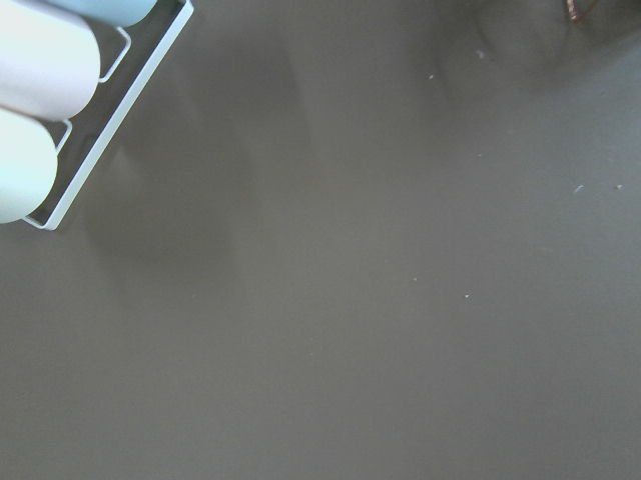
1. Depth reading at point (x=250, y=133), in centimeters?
38.2
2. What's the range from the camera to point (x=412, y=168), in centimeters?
37.6
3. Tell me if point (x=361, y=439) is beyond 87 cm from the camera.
No
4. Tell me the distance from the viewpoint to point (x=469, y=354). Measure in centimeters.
36.0
